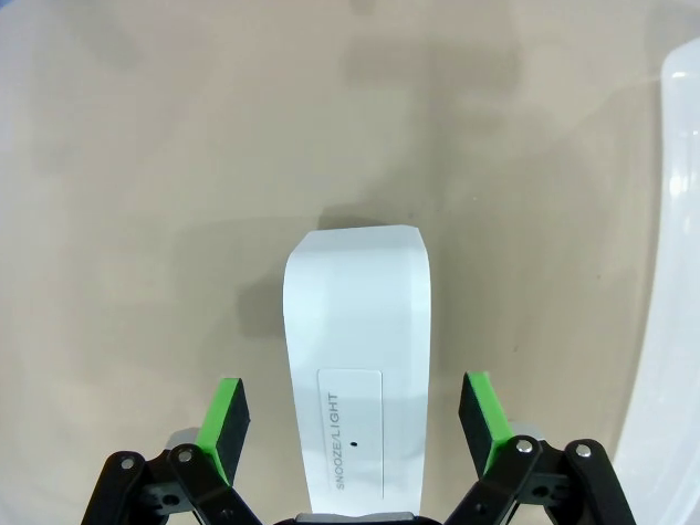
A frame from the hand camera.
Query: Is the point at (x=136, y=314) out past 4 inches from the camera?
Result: yes
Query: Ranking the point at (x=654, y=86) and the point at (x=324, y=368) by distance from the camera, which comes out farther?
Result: the point at (x=654, y=86)
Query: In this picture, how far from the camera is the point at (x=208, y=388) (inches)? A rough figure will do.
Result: 9 inches
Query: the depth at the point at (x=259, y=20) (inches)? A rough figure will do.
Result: 6 inches
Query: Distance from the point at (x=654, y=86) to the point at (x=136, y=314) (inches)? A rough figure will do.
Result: 12 inches
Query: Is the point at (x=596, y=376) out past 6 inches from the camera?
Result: yes
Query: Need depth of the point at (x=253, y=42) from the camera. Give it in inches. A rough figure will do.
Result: 7 inches
